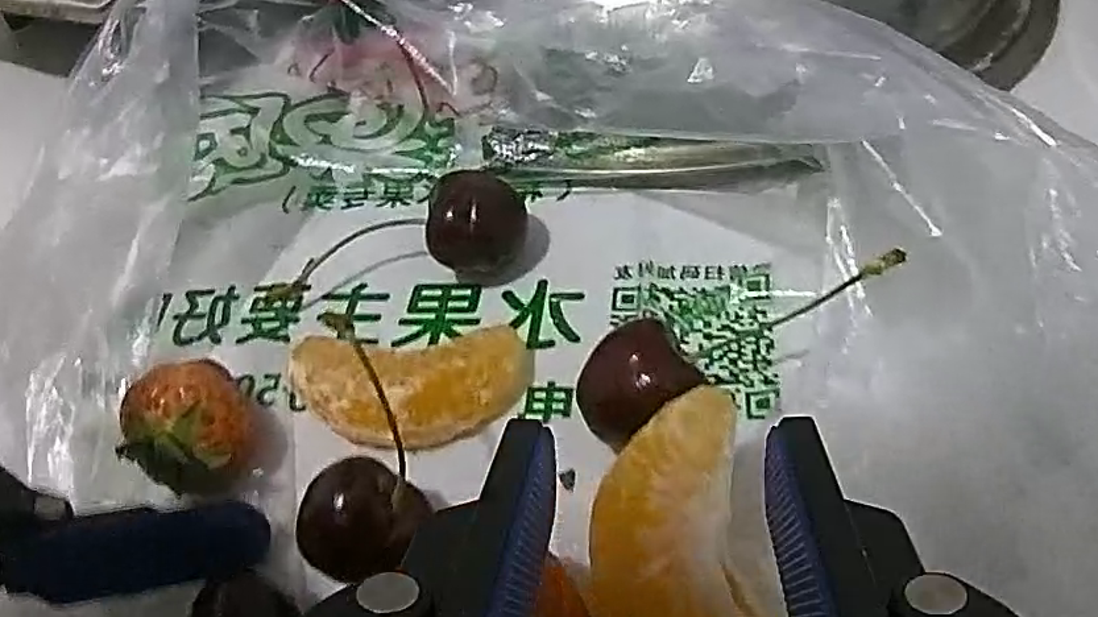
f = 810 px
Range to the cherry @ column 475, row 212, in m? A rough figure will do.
0.20 m
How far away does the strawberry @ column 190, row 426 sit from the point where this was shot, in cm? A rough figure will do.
15 cm
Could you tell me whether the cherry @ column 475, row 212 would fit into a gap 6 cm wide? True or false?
true
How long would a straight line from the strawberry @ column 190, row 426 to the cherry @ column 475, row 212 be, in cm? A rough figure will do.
9 cm
